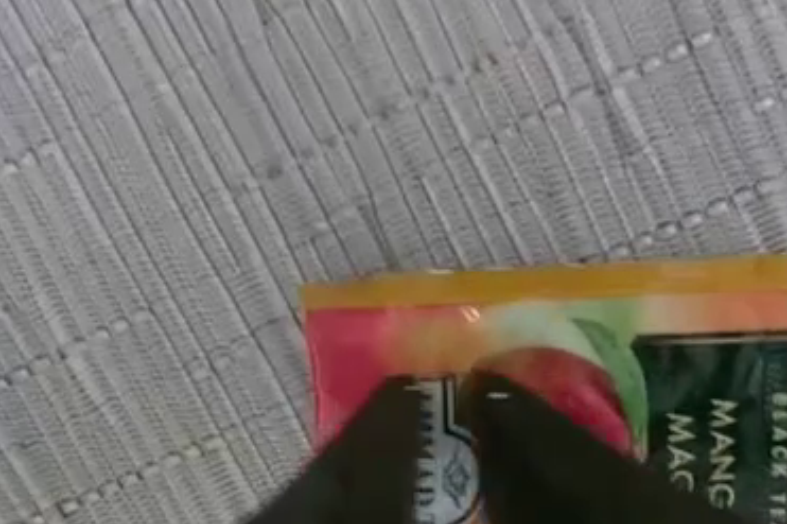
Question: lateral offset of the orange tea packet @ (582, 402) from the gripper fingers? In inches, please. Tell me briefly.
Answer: It comes to 0.8 inches right.

